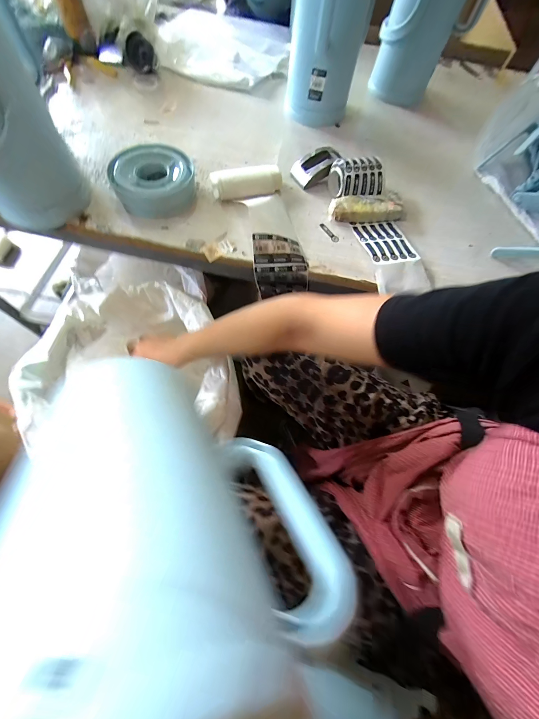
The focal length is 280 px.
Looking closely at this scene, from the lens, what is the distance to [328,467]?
524 mm

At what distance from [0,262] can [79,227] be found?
103.7cm

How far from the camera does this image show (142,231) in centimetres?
51.8

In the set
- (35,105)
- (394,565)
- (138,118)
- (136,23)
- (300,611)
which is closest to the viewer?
(300,611)

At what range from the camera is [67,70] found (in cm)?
67.9

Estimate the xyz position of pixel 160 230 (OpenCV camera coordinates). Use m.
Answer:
(-0.205, -0.242, 0.522)

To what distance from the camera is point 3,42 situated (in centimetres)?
37.2

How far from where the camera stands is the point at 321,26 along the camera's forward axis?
52.9 cm

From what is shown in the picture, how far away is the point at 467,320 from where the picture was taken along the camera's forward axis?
0.735 ft

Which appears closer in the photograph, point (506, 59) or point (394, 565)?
point (394, 565)

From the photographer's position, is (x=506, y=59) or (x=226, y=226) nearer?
(x=226, y=226)

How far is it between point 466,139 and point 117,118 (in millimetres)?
865

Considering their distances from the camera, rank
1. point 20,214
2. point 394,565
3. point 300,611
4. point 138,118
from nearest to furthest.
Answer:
point 300,611 → point 394,565 → point 20,214 → point 138,118

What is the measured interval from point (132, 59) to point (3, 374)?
3.473 ft

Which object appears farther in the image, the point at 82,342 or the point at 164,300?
the point at 164,300

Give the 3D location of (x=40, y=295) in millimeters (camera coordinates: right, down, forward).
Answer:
(-933, -260, 1133)

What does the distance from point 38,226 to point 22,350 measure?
72.3 cm

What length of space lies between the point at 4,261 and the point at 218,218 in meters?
1.20

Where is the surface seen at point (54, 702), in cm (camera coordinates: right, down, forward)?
(-6.2, 9.9, 8.0)

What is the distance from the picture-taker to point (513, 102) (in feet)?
1.96

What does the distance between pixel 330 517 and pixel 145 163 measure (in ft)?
2.41

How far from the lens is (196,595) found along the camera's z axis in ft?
0.37

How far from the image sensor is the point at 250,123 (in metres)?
0.70
